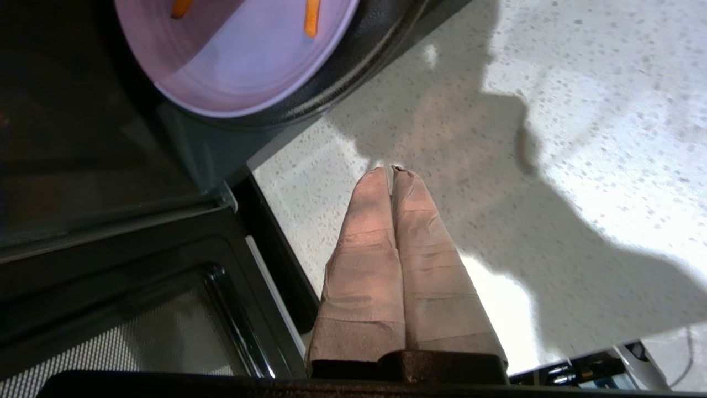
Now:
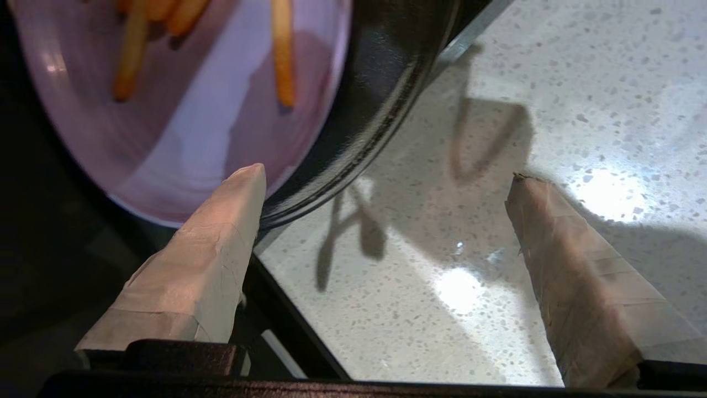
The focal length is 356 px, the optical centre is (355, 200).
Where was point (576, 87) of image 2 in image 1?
[520, 68]
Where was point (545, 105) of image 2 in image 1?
[496, 78]
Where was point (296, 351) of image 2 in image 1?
[271, 260]
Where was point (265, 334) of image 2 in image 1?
[247, 238]
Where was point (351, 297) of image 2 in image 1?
[325, 218]
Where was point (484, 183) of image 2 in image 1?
[444, 133]
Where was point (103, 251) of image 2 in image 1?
[135, 133]
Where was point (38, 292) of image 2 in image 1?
[86, 147]
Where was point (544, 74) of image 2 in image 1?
[499, 54]
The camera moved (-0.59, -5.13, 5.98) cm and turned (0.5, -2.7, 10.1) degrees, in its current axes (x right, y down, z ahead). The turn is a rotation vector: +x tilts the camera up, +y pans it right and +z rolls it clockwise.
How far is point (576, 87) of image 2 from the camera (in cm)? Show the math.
In image 1: (520, 68)
Lens distortion: small
With the camera's turn undone = (520, 68) rotated by (-0.5, 2.7, -10.1) degrees = (514, 40)
Disparity in x = 514 - 576 = -62 px
Pixels from centre = 514 - 355 = 159 px
Depth = (focal length × move right - pixels from centre × move ahead) / disparity = (356 × (-0.59) - 159 × 5.98) / (-62) = (-210.04 - 950.82) / (-62) = -1160.86 / (-62) = 18.7 cm
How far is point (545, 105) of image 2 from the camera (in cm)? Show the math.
In image 1: (496, 78)
Lens distortion: small
With the camera's turn undone = (496, 78) rotated by (-0.5, 2.7, -10.1) degrees = (491, 55)
Disparity in x = 491 - 545 = -54 px
Pixels from centre = 491 - 355 = 136 px
Depth = (focal length × move right - pixels from centre × move ahead) / disparity = (356 × (-0.59) - 136 × 5.98) / (-54) = (-210.04 - 813.28) / (-54) = -1023.32 / (-54) = 19.0 cm
